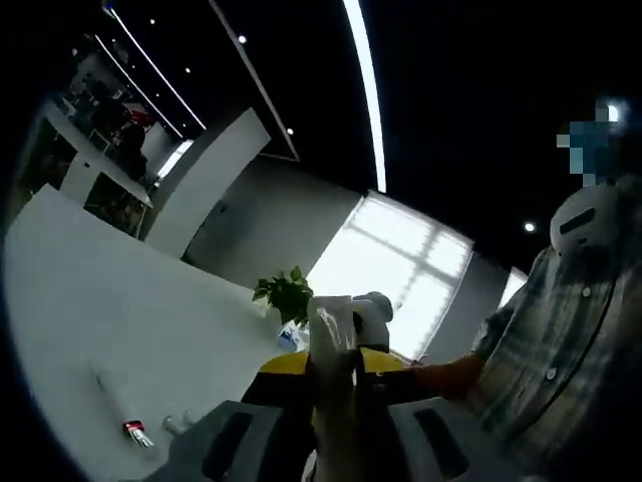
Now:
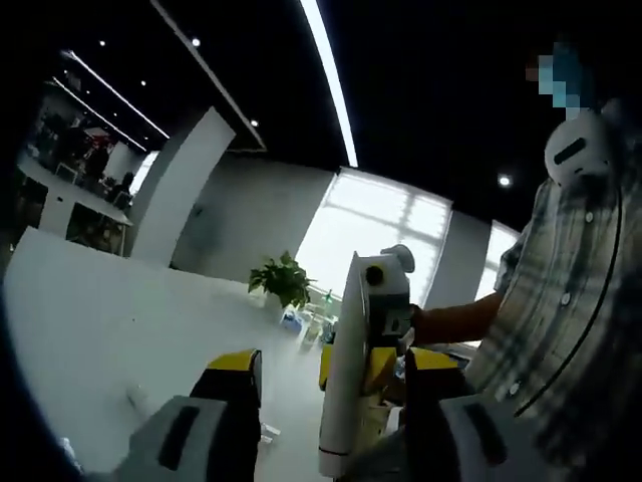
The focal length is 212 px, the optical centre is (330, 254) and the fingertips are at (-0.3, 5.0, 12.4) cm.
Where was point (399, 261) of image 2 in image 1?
[380, 310]
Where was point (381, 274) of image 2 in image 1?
[361, 321]
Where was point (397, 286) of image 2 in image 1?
[375, 336]
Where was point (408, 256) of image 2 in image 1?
[388, 307]
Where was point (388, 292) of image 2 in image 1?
[364, 341]
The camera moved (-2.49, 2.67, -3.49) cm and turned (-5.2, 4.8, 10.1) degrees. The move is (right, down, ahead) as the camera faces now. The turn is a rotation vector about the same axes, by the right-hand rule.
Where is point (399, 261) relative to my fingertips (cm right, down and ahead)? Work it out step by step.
Same point in image 1: (380, 310)
Lens distortion: too large to triangulate
Estimated depth ≈ 24.0 cm
Right of the camera ≈ 8.1 cm
Down from the camera ≈ 0.9 cm
Offset = (right, down, depth) − fingertips = (8.1, 0.9, 24.0) − (-0.3, 5.0, 12.4) = (8.4, -4.1, 11.6) cm
Between the fingers? no
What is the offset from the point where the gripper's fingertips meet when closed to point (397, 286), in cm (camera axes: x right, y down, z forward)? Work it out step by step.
Same point in image 1: (375, 336)
Lens distortion: too large to triangulate
Estimated depth ≈ 22.6 cm
Right of the camera ≈ 7.4 cm
Down from the camera ≈ 3.6 cm
Offset = (right, down, depth) − fingertips = (7.4, 3.6, 22.6) − (-0.3, 5.0, 12.4) = (7.7, -1.4, 10.2) cm
Between the fingers? no
